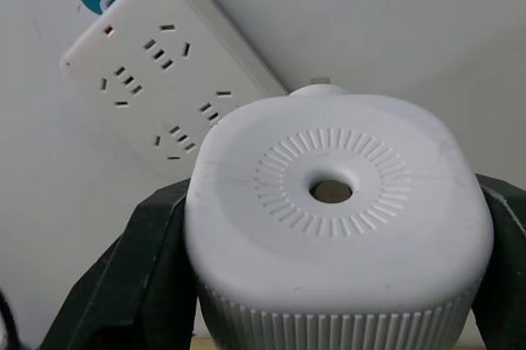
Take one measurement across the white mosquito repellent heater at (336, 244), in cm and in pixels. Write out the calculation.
Physical span ≈ 5.0 cm
Opposite edges: (187, 244), (492, 244)
Span in pixels = 492 - 187 = 305 px
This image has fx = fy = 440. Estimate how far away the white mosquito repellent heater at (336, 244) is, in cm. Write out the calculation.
Depth = focal length * physical span / span in pixels = 440 * 5.0 / 305 = 7.2 cm
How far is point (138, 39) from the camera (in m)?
0.215
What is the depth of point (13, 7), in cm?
26.3
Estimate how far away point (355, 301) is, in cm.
6.4
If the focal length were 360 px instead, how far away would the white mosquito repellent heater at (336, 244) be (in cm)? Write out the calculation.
Depth = focal length * physical span / span in pixels = 360 * 5.0 / 305 = 5.9 cm
